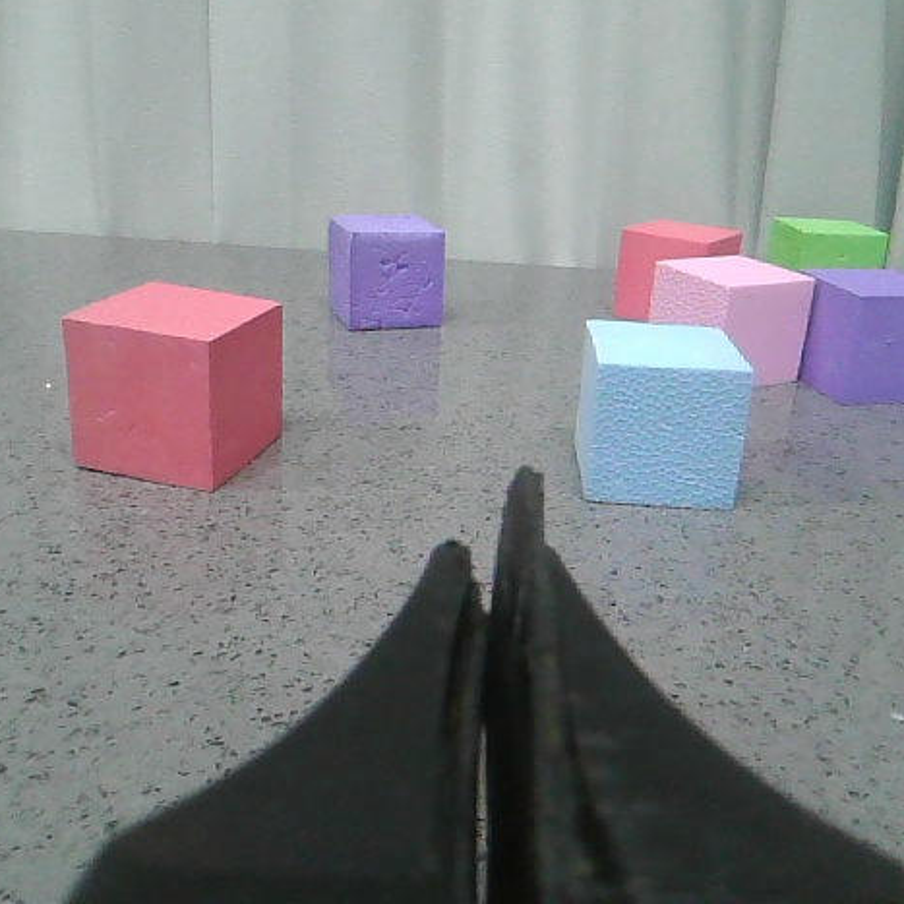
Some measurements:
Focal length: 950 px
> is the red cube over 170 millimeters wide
no
